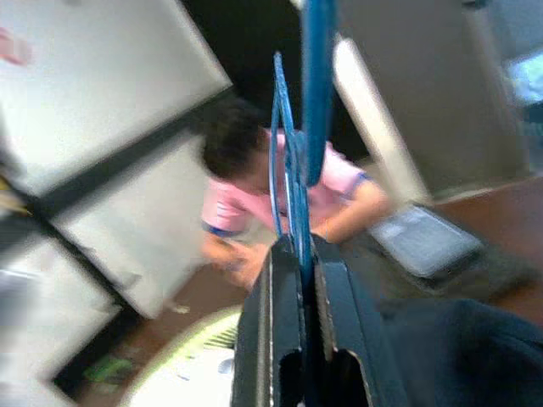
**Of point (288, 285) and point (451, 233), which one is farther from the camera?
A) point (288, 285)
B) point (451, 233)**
B

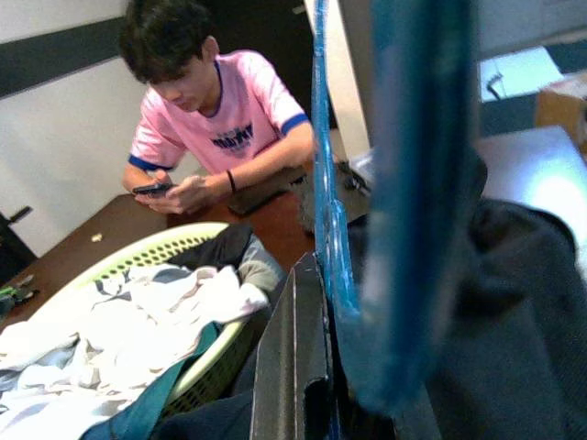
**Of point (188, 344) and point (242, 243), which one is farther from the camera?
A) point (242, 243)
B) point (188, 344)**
A

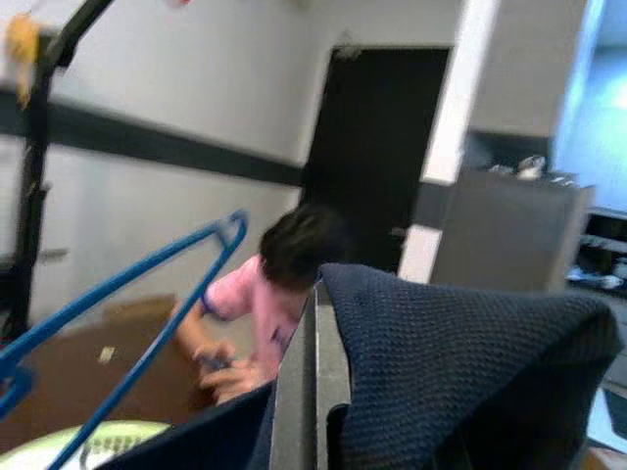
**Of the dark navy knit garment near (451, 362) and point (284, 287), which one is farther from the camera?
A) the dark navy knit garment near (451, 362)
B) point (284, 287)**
B

